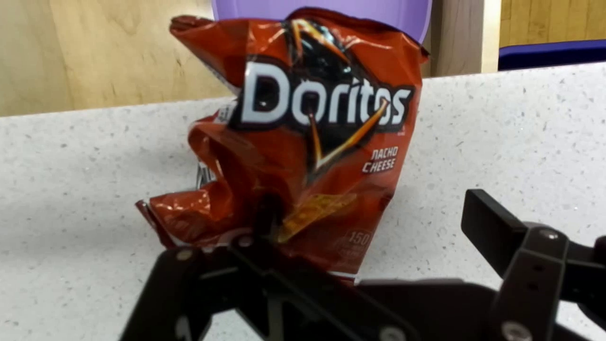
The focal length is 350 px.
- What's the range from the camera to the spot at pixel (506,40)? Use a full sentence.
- Along the camera's viewing axis, the spot at pixel (506,40) is 106.8 cm out.
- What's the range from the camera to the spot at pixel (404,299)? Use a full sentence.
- Along the camera's viewing axis, the spot at pixel (404,299) is 9.1 cm out.
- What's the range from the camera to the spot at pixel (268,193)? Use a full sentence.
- Along the camera's viewing axis, the spot at pixel (268,193) is 13.9 cm out.
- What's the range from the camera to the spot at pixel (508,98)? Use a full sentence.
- Along the camera's viewing axis, the spot at pixel (508,98) is 20.1 cm out.
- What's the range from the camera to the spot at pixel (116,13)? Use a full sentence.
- Along the camera's viewing axis, the spot at pixel (116,13) is 31.2 cm out.
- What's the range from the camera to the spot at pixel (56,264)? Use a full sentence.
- Along the camera's viewing axis, the spot at pixel (56,264) is 20.1 cm out.
